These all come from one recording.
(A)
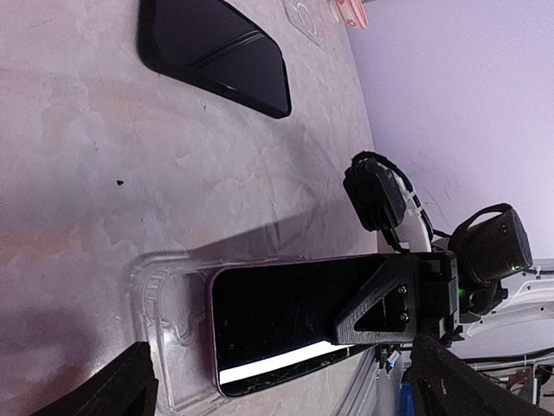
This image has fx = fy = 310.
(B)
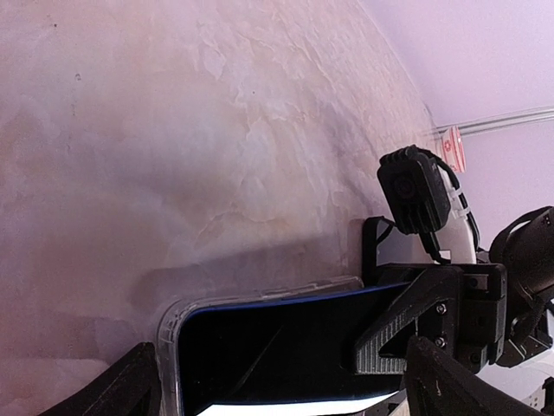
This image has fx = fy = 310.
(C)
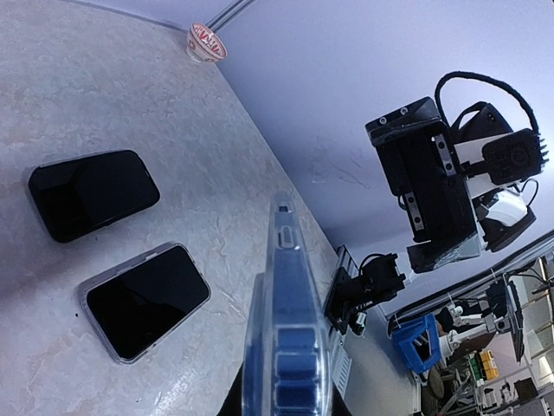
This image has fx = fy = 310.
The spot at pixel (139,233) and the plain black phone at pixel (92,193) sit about 68 millimetres from each other.
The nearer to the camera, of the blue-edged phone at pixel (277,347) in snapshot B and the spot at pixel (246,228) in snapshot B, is the blue-edged phone at pixel (277,347) in snapshot B.
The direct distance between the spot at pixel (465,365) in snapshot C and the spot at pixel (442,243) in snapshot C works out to 4057 millimetres.
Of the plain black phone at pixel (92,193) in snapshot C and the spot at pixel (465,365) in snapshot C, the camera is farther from the spot at pixel (465,365) in snapshot C.
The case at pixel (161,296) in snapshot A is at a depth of 129 millimetres.
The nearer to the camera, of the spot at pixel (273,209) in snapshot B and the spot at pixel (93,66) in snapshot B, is the spot at pixel (93,66) in snapshot B.
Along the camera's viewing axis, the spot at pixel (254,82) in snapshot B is 162 millimetres out.
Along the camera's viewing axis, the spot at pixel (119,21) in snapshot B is 99 millimetres out.
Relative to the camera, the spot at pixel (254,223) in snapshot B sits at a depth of 149 millimetres.
